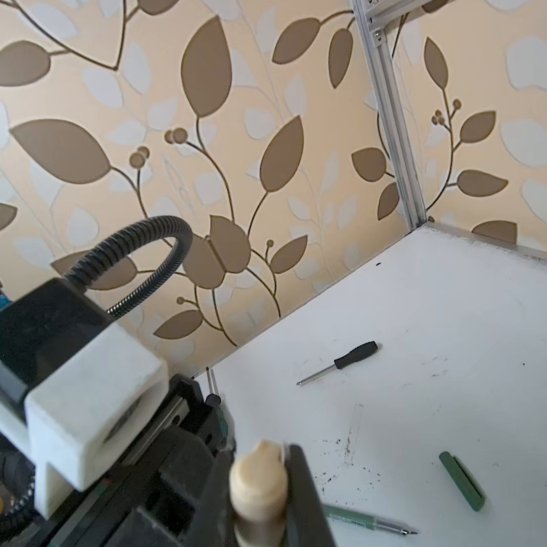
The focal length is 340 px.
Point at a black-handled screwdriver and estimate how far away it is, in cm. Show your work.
Pixel: (369, 346)
Edges: (297, 384), (377, 344)
Apparent size = √((377 - 297)² + (384 - 344)²) = 89 px
Real size ≈ 14.7 cm
Depth = focal length × real size / apparent size = 340 × 14.7 / 89 = 56.2 cm
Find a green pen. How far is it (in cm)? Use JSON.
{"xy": [369, 521], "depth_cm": 36.8}
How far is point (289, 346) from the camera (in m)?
0.663
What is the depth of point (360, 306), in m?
0.660
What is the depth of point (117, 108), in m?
0.593
